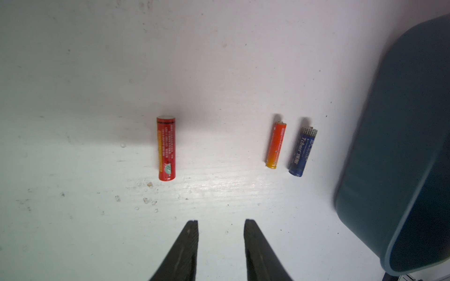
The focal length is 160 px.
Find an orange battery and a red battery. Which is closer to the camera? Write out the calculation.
Orange battery: pixel (276, 146), depth: about 14.8 cm
Red battery: pixel (166, 148), depth: about 12.3 cm
Depths: 12.3 < 14.8
Answer: red battery
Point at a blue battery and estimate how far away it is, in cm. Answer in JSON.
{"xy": [303, 151], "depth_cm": 15.5}
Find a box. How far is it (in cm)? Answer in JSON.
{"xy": [409, 146], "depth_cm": 13.3}
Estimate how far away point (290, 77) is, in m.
0.14
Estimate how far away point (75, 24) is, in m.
0.10
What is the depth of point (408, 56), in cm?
14.0
